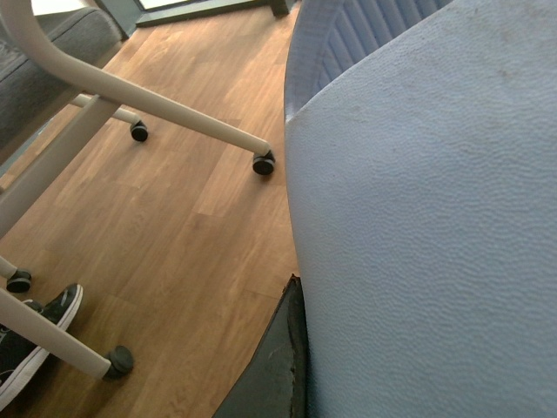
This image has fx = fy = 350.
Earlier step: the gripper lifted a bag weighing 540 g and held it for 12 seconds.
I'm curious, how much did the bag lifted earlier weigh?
The bag weighed 540 g.
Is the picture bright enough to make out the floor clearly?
Yes, the light is good enough to see the floor clearly, though the image is a little soft.
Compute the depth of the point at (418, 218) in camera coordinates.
roughly 5.9cm
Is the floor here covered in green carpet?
No, it looks like wood.
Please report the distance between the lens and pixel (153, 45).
roughly 140.6cm
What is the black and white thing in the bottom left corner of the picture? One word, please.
Shoe
